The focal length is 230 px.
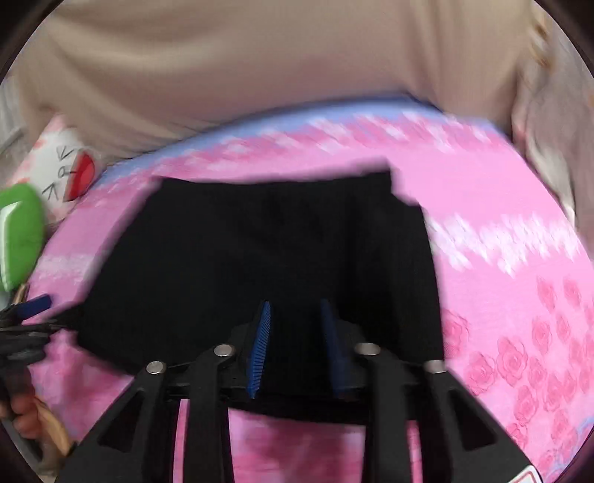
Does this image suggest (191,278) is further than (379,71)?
No

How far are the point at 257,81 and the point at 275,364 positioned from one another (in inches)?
17.67

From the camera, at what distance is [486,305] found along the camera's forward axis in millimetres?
133

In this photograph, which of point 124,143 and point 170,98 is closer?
point 170,98

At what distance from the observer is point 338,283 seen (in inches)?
6.54

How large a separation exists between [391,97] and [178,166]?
48.6cm

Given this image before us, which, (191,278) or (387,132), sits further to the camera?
(387,132)

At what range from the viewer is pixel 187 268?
0.645 ft

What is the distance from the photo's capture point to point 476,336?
12.2 cm

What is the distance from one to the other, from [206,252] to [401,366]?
0.608 feet

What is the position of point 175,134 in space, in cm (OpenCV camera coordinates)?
(-31.5, -29.8, 48.9)

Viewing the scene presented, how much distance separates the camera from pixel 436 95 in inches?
13.11

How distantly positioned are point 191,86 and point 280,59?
0.186 metres

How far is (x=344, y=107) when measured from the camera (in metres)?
0.426

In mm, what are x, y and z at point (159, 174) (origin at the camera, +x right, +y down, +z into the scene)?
(-298, -162, 420)

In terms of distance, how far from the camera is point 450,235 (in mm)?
186

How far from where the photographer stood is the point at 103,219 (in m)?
0.363

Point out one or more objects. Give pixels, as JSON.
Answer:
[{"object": "pink rose-print bed", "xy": [513, 267]}]
